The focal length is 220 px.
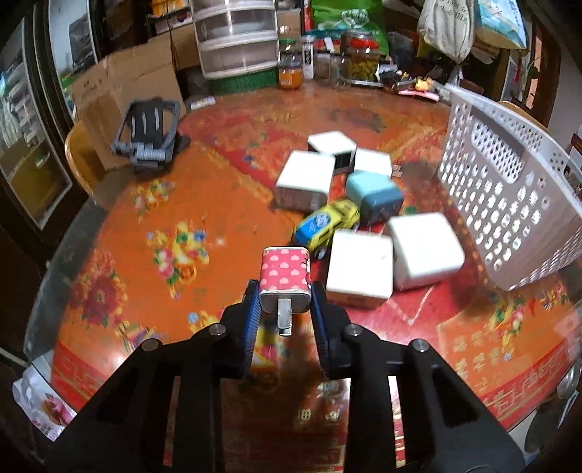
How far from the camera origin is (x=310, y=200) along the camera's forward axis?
20.3cm

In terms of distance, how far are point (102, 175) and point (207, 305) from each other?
0.461 metres

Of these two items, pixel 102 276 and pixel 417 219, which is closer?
pixel 417 219

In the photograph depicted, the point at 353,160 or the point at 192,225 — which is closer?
the point at 192,225

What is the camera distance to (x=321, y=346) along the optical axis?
78 millimetres

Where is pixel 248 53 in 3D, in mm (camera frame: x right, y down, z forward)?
(-97, -478, 471)

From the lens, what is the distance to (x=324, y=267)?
7.11 inches

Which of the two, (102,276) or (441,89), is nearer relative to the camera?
(102,276)

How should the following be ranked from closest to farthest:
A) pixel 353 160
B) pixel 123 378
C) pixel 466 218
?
pixel 123 378
pixel 466 218
pixel 353 160

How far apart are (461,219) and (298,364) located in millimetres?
231

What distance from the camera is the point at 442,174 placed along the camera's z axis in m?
0.216

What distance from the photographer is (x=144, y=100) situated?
0.256 m

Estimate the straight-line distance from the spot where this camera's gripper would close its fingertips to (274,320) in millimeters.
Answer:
41

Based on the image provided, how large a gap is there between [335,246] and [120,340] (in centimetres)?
20.1

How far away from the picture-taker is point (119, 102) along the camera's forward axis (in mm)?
233

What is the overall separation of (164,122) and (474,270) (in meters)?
0.451

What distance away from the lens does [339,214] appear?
180mm

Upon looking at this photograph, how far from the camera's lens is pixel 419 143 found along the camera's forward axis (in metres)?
0.309

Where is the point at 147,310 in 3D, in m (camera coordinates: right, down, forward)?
(-0.119, 0.072, 0.160)

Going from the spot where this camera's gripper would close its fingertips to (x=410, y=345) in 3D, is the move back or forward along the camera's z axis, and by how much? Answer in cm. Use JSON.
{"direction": "back", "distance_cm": 6.8}

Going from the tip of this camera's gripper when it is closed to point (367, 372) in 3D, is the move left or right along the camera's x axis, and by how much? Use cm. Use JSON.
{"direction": "right", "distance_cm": 2.5}

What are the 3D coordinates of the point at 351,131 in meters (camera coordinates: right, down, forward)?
(0.110, -0.158, 0.332)

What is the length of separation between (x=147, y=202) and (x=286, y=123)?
0.845 feet

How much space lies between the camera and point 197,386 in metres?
0.048

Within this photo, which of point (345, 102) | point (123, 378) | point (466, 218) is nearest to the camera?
point (123, 378)

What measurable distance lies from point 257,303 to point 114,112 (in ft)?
1.191

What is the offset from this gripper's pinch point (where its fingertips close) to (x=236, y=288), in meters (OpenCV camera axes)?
(-0.038, 0.013, 0.042)
